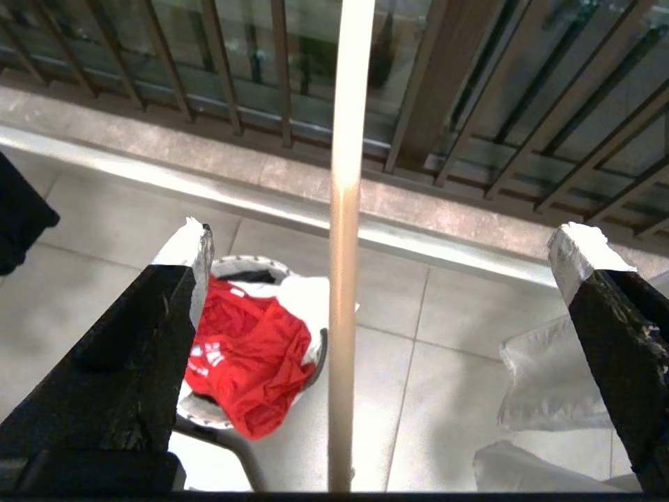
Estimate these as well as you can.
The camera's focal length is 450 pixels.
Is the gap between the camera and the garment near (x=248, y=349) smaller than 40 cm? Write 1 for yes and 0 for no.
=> 0
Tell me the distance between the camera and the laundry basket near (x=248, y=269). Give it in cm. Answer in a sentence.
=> Along the camera's viewing axis, the laundry basket near (x=248, y=269) is 104.7 cm out.
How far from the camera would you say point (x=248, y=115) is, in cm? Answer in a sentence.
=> The depth at point (x=248, y=115) is 109.9 cm.
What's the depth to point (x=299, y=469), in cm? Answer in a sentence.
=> From the lens, point (x=299, y=469) is about 118.5 cm away.
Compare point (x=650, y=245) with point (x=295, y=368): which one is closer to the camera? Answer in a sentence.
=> Of point (x=650, y=245) and point (x=295, y=368), the camera is closer to point (x=295, y=368).
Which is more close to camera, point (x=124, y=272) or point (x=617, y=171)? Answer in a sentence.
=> Between point (x=124, y=272) and point (x=617, y=171), the one closer to the camera is point (x=617, y=171).
